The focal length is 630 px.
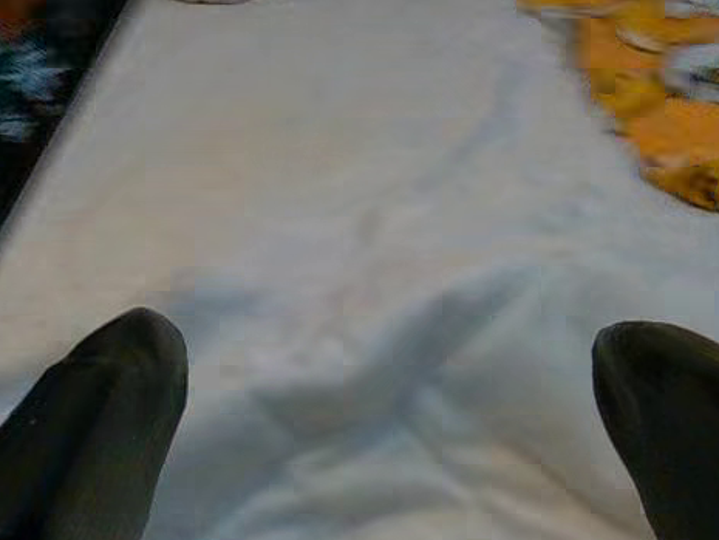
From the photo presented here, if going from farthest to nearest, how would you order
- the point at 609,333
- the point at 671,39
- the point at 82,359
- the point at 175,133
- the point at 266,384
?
the point at 671,39 > the point at 175,133 > the point at 266,384 > the point at 609,333 > the point at 82,359

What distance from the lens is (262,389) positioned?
8.34 inches

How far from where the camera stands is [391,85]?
0.610 metres

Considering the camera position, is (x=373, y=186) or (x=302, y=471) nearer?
(x=302, y=471)

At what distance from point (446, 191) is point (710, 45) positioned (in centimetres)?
37.9

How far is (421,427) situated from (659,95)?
1.347ft

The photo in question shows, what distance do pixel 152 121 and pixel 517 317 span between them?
44.0 cm

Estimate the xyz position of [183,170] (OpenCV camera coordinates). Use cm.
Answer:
(-13.4, -7.5, 47.3)

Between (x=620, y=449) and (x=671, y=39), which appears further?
(x=671, y=39)

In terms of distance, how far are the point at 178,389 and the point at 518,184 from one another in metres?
0.359

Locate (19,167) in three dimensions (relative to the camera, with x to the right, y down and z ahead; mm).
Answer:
(-111, -33, 201)

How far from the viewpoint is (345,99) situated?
0.585 meters

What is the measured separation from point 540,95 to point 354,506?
1.452ft

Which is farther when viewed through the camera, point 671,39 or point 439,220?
point 671,39

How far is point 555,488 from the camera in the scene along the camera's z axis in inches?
9.08

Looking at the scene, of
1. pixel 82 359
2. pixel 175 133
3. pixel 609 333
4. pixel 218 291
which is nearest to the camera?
pixel 82 359

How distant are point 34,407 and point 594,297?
0.680ft

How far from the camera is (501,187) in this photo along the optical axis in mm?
423

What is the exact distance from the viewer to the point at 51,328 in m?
0.318

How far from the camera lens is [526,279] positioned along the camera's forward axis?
23.0 centimetres

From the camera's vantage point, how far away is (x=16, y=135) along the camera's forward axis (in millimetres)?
199

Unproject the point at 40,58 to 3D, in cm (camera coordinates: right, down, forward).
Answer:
(-10.1, -6.7, 19.7)

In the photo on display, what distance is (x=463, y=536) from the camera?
22.2 centimetres
